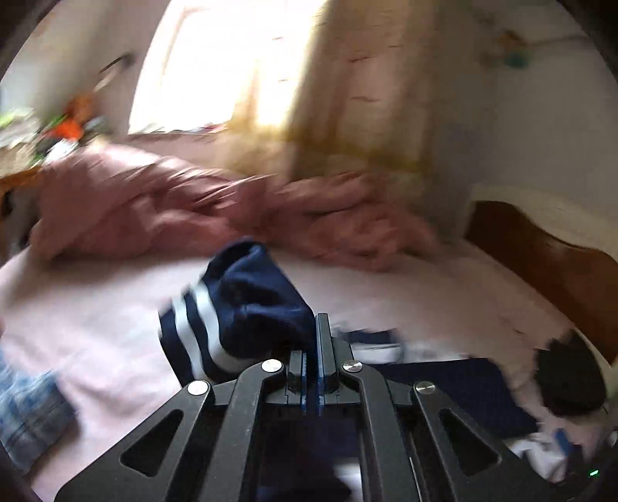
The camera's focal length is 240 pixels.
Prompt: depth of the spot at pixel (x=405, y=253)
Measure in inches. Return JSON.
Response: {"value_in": 38.1}

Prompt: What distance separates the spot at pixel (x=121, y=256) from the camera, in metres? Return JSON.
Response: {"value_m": 0.459}

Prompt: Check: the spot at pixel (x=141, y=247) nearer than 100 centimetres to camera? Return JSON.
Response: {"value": true}

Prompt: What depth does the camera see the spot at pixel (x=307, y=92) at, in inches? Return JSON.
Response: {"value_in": 37.5}

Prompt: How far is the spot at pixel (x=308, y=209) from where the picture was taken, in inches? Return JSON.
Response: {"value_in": 29.1}

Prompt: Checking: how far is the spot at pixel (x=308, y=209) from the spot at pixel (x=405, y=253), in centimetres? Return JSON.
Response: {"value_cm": 50.2}

